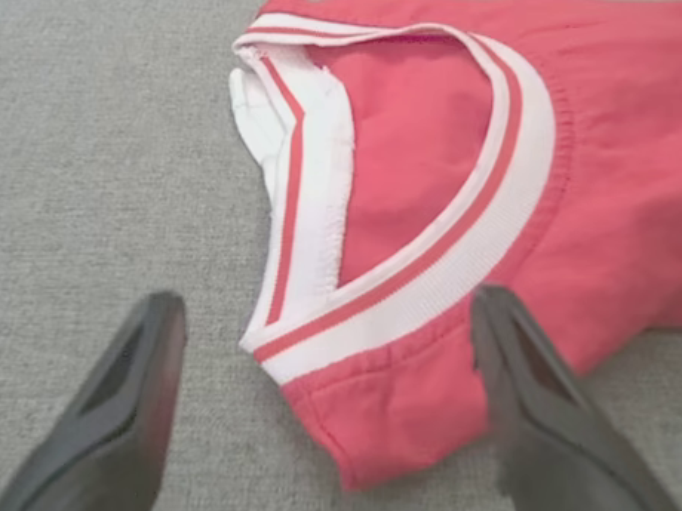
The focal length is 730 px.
the surface at (378, 431) to the surface at (389, 283) dist:
35 millimetres
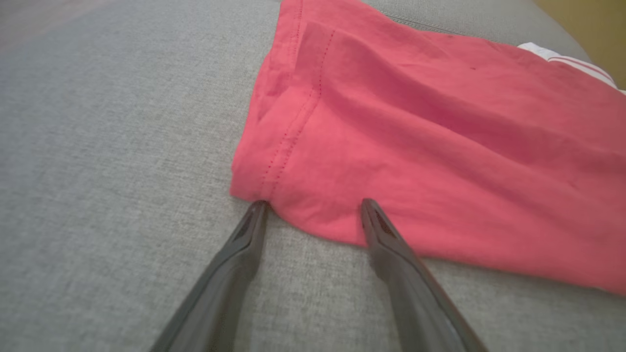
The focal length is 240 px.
the surface at (555, 274) to the surface at (411, 316) dist:
75 millimetres
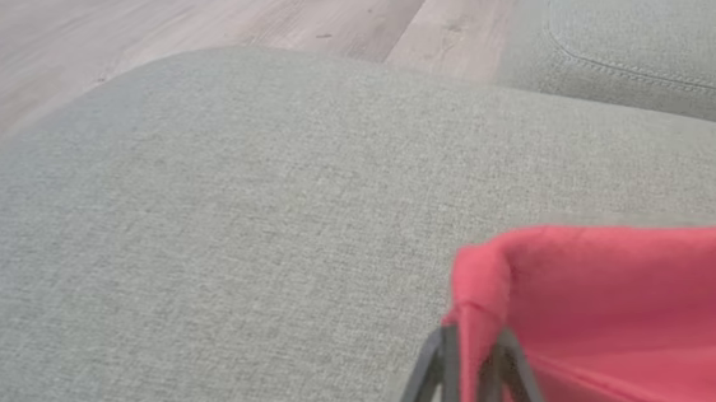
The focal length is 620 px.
the surface at (618, 99) to the surface at (47, 305) dist:
438 millimetres
